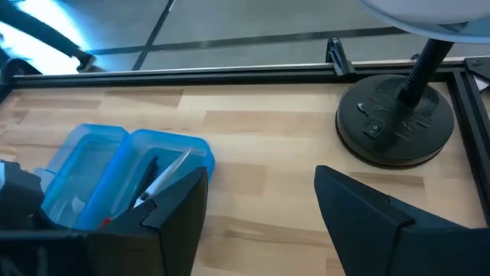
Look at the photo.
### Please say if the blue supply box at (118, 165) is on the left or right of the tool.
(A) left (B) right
(A)

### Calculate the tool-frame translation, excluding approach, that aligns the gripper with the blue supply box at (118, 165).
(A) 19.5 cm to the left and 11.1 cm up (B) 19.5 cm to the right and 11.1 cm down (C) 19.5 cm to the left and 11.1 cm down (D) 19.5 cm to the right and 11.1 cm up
(C)

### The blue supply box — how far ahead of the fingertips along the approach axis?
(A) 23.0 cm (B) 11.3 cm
(A)

